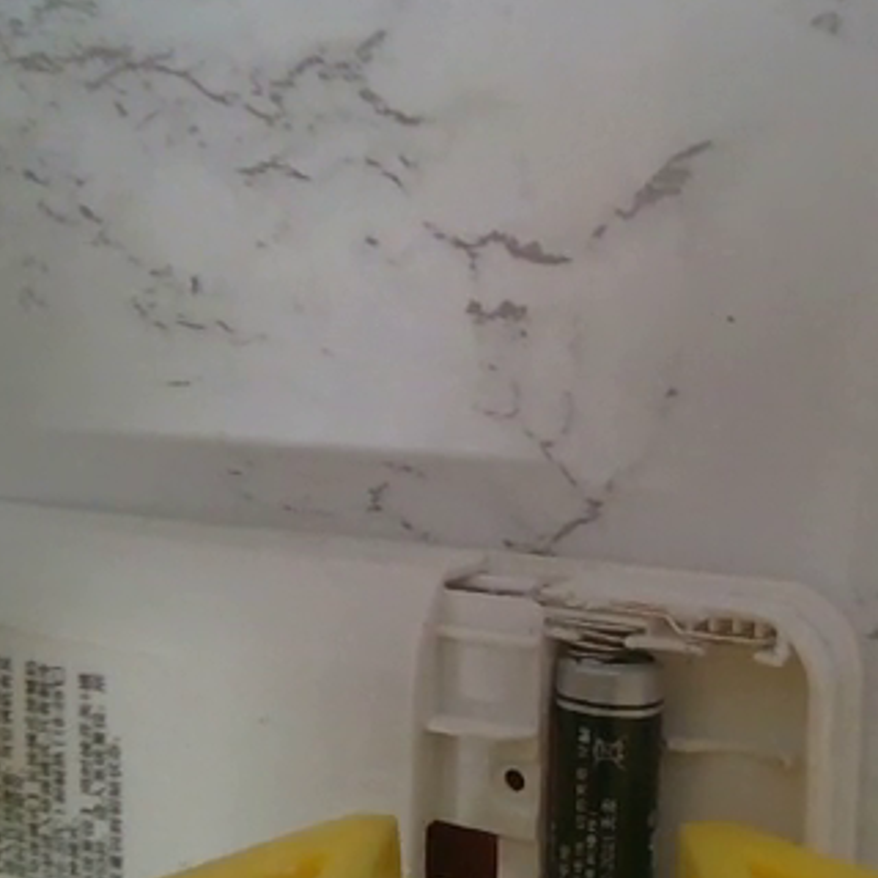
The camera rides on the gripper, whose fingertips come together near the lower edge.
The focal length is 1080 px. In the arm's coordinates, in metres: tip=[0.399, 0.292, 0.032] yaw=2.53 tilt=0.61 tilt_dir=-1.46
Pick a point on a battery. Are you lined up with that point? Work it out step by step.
Battery: pixel (602, 860)
Going straight down, the gripper lands at: (552, 862)
Error right in the image ≈ 0.004 m
Error up in the image ≈ 0.001 m
Image right, in the arm's axes = (cos(yaw), sin(yaw)) = (cos(2.53), sin(2.53)) = (-0.819, 0.574)
Image up, in the arm's axes = (-sin(yaw), cos(yaw)) = (-0.574, -0.819)
Move = error right · image right + error up · image up = 0.004 · (-0.819, 0.574) + 0.001 · (-0.574, -0.819) = (-0.004, 0.001) m
Goal = tip + move = (0.399, 0.292) + (-0.004, 0.001) = (0.395, 0.293) m
Distance to move = √((-0.004)² + 0.001²) = 0.004 m
Lined up (within 0.02 m)? 0.004 < 0.02, so yes
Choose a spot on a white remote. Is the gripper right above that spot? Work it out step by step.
White remote: pixel (176, 640)
Going straight down, the gripper lands at: (552, 862)
Error right in the image ≈ -0.040 m
Error up in the image ≈ 0.017 m
Image right, in the arm's axes = (cos(yaw), sin(yaw)) = (cos(2.53), sin(2.53)) = (-0.819, 0.574)
Image up, in the arm's axes = (-sin(yaw), cos(yaw)) = (-0.574, -0.819)
Move = error right · image right + error up · image up = -0.040 · (-0.819, 0.574) + 0.017 · (-0.574, -0.819) = (0.023, -0.037) m
Goal = tip + move = (0.399, 0.292) + (0.023, -0.037) = (0.422, 0.255) m
Distance to move = √(0.023² + (-0.037)²) = 0.044 m
Lined up (within 0.02 m)? 0.044 ≥ 0.02, so no
